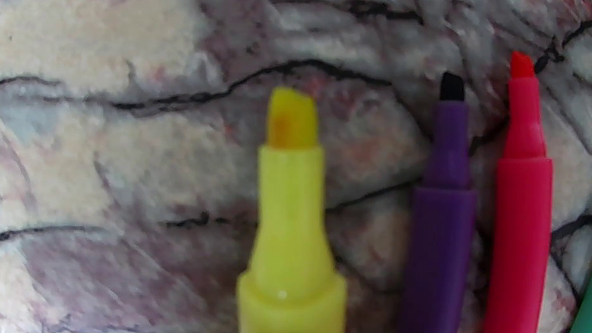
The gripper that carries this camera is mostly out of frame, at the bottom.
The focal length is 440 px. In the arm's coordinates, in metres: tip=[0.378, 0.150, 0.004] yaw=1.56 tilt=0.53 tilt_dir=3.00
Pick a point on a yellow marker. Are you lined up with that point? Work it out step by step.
Yellow marker: at (290, 291)
Spot straight below the gripper: (304, 326)
Error right in the picture ≈ -0.005 m
Error up in the picture ≈ 0.021 m
Picture right, in the arm's axes = (cos(yaw), sin(yaw)) = (cos(1.56), sin(1.56)) = (0.011, 1.000)
Picture up, in the arm's axes = (-sin(yaw), cos(yaw)) = (-1.000, 0.011)
Move = error right × picture right + error up × picture up = -0.005 × (0.011, 1.000) + 0.021 × (-1.000, 0.011) = (-0.021, -0.005) m
Target = tip + move = (0.378, 0.150) + (-0.021, -0.005) = (0.357, 0.145) m
Length of the move = √((-0.021)² + (-0.005)²) = 0.022 m
Lined up (within 0.02 m)? 0.022 ≥ 0.02, so no
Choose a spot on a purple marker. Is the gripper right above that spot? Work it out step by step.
Purple marker: at (445, 199)
Spot straight below the gripper: (304, 326)
Error right in the picture ≈ 0.030 m
Error up in the picture ≈ 0.029 m
Picture right, in the arm's axes = (cos(yaw), sin(yaw)) = (cos(1.56), sin(1.56)) = (0.011, 1.000)
Picture up, in the arm's axes = (-sin(yaw), cos(yaw)) = (-1.000, 0.011)
Move = error right × picture right + error up × picture up = 0.030 × (0.011, 1.000) + 0.029 × (-1.000, 0.011) = (-0.029, 0.030) m
Target = tip + move = (0.378, 0.150) + (-0.029, 0.030) = (0.349, 0.180) m
Length of the move = √((-0.029)² + 0.030²) = 0.042 m
Lined up (within 0.02 m)? 0.042 ≥ 0.02, so no
